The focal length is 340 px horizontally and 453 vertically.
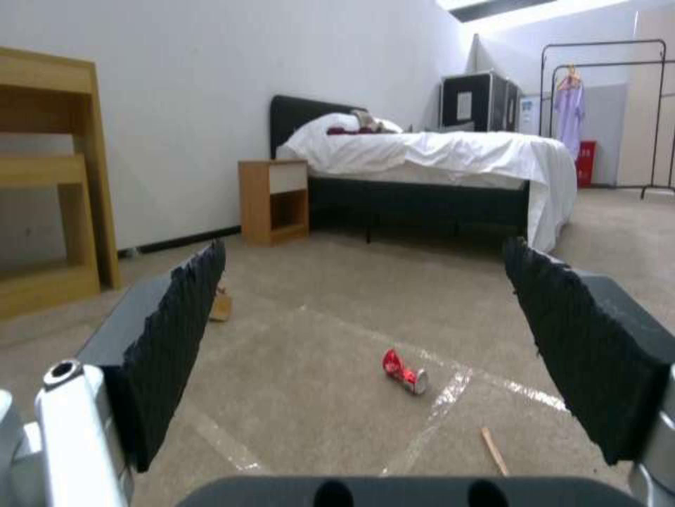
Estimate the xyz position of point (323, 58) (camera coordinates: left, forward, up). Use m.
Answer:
(0.135, 3.315, 1.421)

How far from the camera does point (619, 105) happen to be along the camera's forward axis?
4.867m

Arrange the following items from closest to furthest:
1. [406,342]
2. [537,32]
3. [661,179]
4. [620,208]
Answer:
[406,342] → [620,208] → [661,179] → [537,32]

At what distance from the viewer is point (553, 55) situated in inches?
203.37

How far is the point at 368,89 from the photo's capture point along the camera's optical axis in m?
3.909

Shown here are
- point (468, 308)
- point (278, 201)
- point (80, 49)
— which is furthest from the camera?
point (278, 201)

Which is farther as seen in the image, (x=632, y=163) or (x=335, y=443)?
(x=632, y=163)

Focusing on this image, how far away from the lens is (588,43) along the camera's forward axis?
4.901m

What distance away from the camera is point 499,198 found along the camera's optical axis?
1.844m

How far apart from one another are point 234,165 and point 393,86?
2509 mm

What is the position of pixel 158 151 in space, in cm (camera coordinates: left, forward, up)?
(115.7, 220.2, 49.6)

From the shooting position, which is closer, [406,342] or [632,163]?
[406,342]

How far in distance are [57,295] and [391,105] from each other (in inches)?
148.41

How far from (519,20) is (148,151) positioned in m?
6.124

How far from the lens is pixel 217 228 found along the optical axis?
2.566m

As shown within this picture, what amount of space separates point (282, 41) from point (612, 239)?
278.9 centimetres

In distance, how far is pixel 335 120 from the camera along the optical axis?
273.0cm

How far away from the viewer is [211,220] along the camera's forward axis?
99.35 inches

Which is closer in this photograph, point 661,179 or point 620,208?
point 620,208

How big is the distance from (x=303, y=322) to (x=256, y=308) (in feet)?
0.813

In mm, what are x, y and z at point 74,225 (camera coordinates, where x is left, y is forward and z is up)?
(1276, 1647, 103)

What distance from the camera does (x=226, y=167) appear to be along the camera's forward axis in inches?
101.93

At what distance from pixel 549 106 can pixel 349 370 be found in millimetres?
4361
